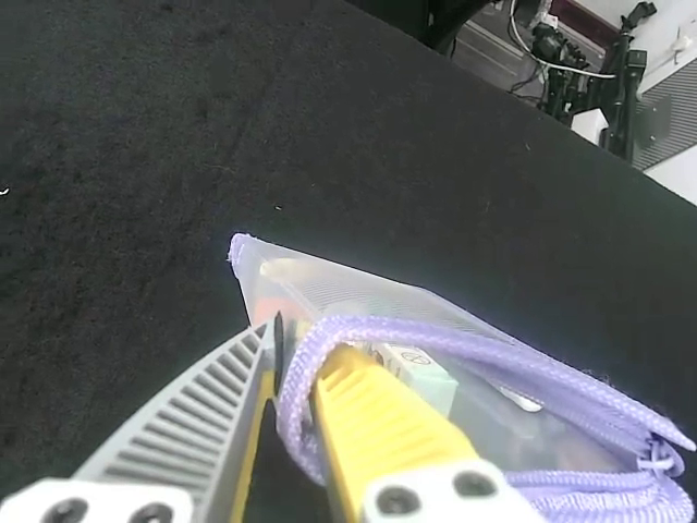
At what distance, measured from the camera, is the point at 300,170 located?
316mm

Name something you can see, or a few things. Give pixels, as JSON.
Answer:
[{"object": "stationery", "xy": [418, 369]}]

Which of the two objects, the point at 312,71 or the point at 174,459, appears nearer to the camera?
the point at 174,459

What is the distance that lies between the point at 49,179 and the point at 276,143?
0.13m

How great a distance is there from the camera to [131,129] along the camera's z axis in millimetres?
291

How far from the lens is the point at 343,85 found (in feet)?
1.12

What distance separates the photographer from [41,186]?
0.879 feet

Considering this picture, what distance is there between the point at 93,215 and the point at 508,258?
26.3cm

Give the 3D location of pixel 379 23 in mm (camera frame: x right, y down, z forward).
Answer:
(32, -169, 364)

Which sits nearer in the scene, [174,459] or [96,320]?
[174,459]

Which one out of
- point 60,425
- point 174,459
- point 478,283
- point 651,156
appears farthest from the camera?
point 651,156

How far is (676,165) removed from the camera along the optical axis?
0.65 m

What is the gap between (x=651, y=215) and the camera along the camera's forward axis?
0.39m

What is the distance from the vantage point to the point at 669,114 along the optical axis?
70.2 cm

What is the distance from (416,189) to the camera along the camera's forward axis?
33.7cm

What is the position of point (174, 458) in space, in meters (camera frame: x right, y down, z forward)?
(-0.027, 0.035, 0.084)

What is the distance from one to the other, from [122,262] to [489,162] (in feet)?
0.84

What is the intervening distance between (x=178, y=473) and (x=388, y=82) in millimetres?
320
